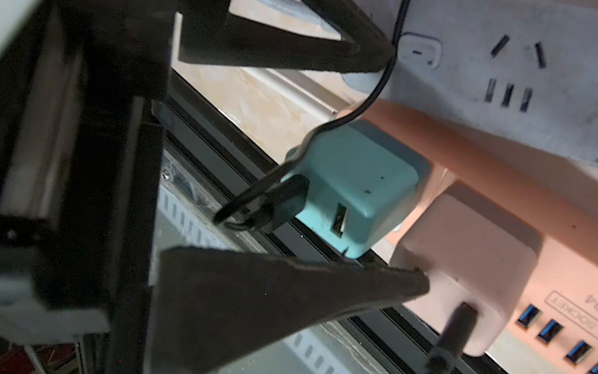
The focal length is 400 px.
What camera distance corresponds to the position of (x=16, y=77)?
0.08m

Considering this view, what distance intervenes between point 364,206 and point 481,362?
148mm

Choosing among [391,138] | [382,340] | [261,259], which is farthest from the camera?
[382,340]

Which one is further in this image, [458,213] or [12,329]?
[458,213]

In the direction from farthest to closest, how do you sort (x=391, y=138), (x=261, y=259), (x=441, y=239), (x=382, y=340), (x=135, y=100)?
(x=382, y=340)
(x=391, y=138)
(x=441, y=239)
(x=135, y=100)
(x=261, y=259)

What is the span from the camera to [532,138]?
131mm

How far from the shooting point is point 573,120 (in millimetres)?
120

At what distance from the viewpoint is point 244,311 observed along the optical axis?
7.7 centimetres

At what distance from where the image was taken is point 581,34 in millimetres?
112

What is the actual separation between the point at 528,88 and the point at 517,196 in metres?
0.04

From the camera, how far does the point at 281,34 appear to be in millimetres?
162

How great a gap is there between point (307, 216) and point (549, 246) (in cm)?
9.2

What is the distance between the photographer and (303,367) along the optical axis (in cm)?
33.4

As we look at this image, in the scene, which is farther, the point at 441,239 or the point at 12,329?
the point at 441,239

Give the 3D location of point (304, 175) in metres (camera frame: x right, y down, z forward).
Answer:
(0.003, -0.004, 0.147)

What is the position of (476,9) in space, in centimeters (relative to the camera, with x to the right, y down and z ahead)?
(6.2, -5.7, 13.1)

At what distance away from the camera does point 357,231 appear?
5.48 inches

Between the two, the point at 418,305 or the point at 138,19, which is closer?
the point at 138,19

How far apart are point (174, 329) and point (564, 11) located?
133 millimetres

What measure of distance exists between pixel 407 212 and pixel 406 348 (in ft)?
0.42

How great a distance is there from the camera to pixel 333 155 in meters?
0.15

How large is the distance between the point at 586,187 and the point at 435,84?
0.07 meters

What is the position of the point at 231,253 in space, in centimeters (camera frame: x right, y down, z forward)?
(-1.2, 1.2, 7.8)
